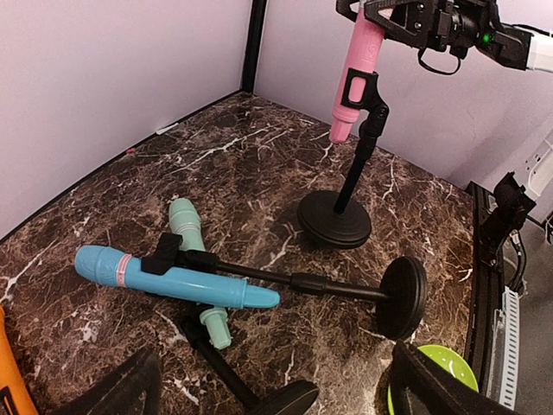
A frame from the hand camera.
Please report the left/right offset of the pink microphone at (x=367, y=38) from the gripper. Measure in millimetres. right by 98
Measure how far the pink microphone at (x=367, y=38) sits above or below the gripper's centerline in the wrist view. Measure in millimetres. up by 142
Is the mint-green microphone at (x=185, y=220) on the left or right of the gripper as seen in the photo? left
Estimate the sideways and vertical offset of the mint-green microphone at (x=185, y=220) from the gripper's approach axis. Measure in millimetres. left by 120, down by 89
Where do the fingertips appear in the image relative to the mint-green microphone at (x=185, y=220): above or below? below
